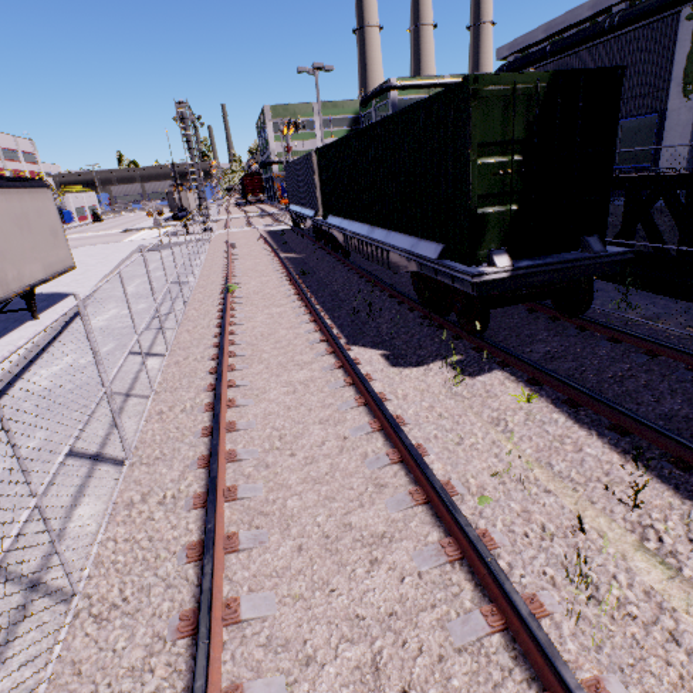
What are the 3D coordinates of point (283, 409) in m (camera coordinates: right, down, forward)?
(-0.89, 0.90, 6.43)

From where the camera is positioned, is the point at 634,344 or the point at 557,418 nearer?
the point at 557,418

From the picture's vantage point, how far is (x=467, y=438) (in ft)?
17.7

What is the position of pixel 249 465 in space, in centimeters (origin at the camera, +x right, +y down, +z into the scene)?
(-111, 137, 520)

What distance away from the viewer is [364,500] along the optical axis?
4441 mm

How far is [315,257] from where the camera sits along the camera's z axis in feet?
62.4

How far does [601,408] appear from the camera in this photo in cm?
542

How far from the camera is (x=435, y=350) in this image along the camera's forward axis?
317 inches

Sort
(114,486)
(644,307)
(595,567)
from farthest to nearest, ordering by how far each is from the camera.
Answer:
1. (644,307)
2. (114,486)
3. (595,567)

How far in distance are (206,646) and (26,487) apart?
404cm

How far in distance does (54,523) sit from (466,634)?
432 centimetres

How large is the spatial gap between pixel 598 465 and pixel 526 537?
1.44m

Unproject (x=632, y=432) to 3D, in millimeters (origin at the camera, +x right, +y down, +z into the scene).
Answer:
(3177, 957, 4976)

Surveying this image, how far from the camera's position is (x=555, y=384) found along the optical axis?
6.12 m

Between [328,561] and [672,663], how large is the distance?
7.92 ft

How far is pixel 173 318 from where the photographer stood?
12.5 meters

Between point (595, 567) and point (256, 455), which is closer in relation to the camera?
point (595, 567)

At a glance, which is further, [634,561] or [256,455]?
[256,455]

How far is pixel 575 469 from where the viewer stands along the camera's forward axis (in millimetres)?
4686

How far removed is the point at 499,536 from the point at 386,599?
1122 mm

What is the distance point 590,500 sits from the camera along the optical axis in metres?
4.28

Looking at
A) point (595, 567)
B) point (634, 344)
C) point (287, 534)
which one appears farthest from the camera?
point (634, 344)

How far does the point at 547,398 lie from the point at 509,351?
4.18ft
